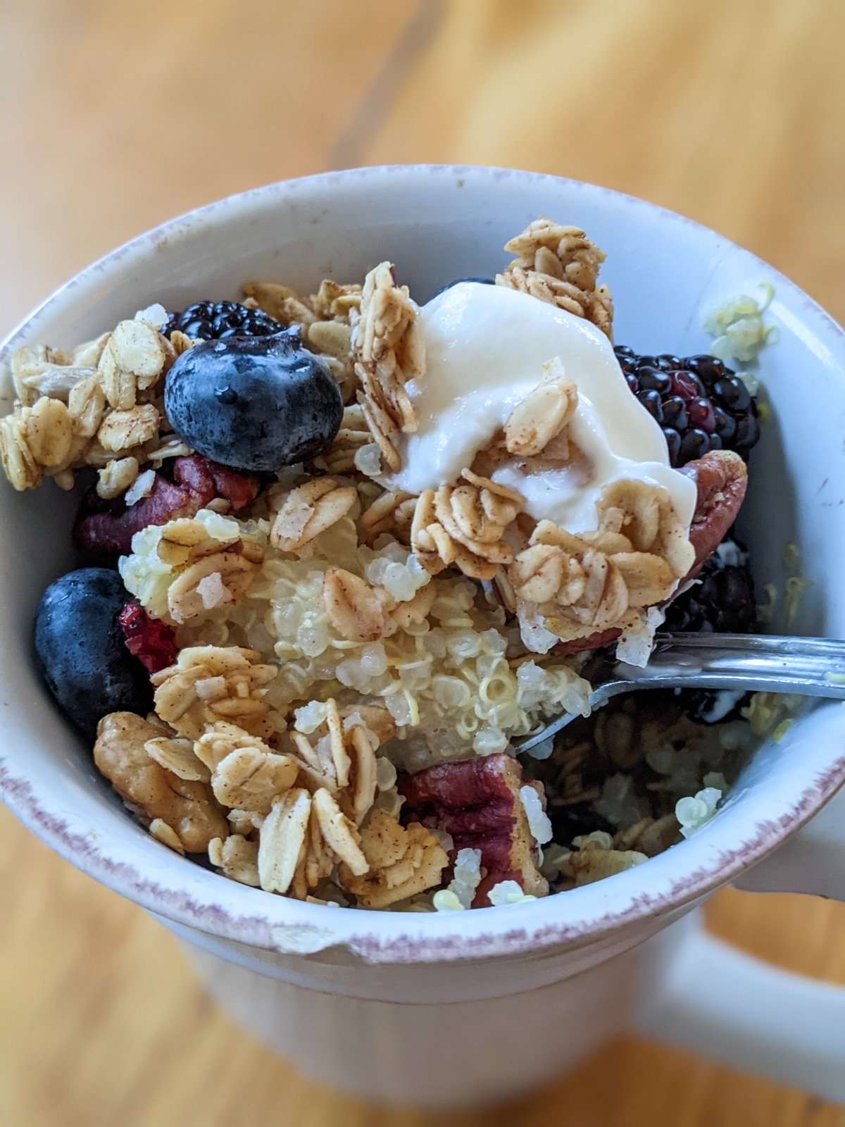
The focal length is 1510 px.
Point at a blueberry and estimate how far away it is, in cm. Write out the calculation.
Position in the image: (253, 401)
Opposite edges: (165, 390), (343, 413)
Span in pixels = √((343 − 165)² + (413 − 390)²) = 179 px
True span ≈ 1.8 cm
Distance from the camera = focal length × true span / span in pixels = 1510 × 1.8 / 179 = 15.2 cm
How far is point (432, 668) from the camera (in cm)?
15.2
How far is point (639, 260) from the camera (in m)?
0.18
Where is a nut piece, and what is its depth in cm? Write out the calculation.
Position in the image: (155, 782)
Opposite edges: (98, 725), (211, 839)
Span in pixels = √((211 − 98)² + (839 − 725)²) = 161 px
True span ≈ 1.5 cm
Distance from the camera = focal length × true span / span in pixels = 1510 × 1.5 / 161 = 14.1 cm
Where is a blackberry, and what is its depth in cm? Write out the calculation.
Position in the image: (693, 403)
Opposite edges: (613, 349), (755, 443)
Span in pixels = √((755 − 613)² + (443 − 349)²) = 170 px
True span ≈ 1.8 cm
Distance from the camera = focal length × true span / span in pixels = 1510 × 1.8 / 170 = 16.0 cm
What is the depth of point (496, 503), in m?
0.14
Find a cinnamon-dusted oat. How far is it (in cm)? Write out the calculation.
Position in the image: (386, 360)
Opposite edges: (384, 263), (393, 470)
Span in pixels = √((393 − 384)² + (470 − 263)²) = 207 px
True span ≈ 2.0 cm
Distance from the camera = focal length × true span / span in pixels = 1510 × 2.0 / 207 = 14.6 cm
